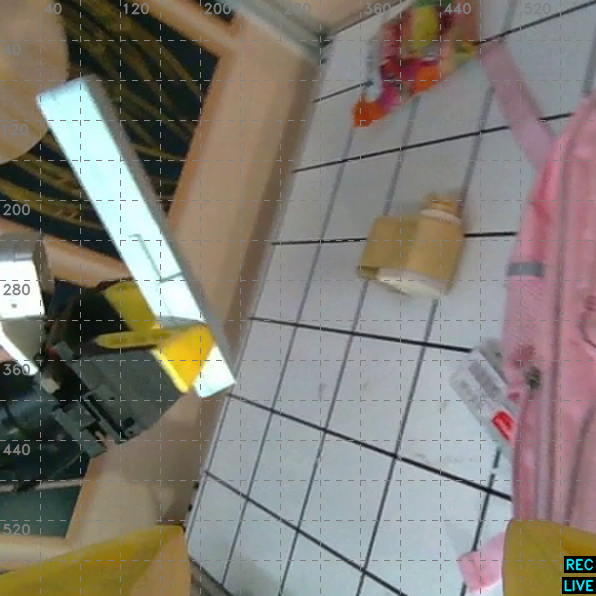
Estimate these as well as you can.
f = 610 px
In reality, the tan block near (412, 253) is 3.4 in wide.
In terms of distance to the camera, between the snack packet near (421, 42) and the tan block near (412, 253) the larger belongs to the snack packet.
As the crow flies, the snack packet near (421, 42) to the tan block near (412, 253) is 9.8 in.
